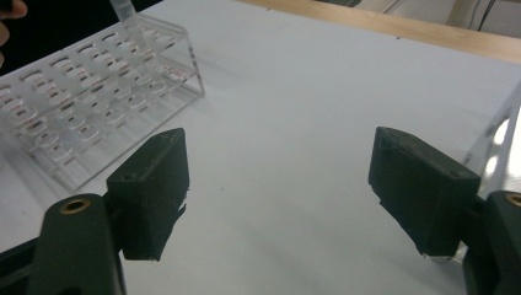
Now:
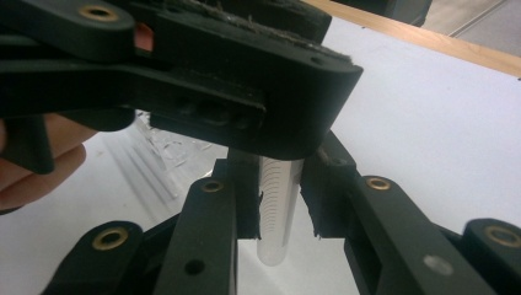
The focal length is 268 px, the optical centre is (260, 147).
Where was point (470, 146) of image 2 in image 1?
[347, 103]
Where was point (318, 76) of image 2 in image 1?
moved
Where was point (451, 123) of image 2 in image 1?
[334, 85]
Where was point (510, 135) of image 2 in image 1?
[382, 88]
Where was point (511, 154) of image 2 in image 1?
[380, 104]
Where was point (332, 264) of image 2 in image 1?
[214, 227]
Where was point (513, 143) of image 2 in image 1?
[383, 94]
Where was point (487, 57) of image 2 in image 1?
[380, 22]
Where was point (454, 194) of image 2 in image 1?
[327, 147]
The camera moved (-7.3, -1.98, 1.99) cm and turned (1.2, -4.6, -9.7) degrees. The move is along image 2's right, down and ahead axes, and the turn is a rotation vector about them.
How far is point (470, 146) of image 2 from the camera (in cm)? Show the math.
Match in image 1: (347, 103)
Lens distortion: small
Without the rotation = (347, 103) rotated by (-1.2, 4.6, 9.7) degrees = (377, 125)
Shift in x = 377 - 470 = -93 px
Pixels from centre = 377 - 260 = 117 px
Depth = (focal length * move right - pixels from centre * move ahead) / shift = (268 * (-7.3) - 117 * 1.99) / (-93) = (-1956.4 - 232.83) / (-93) = -2189.23 / (-93) = 23.5 cm
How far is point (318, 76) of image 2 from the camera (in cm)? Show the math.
Match in image 1: it moved, so can't triangulate
Depth by eye ~ 6.7 cm
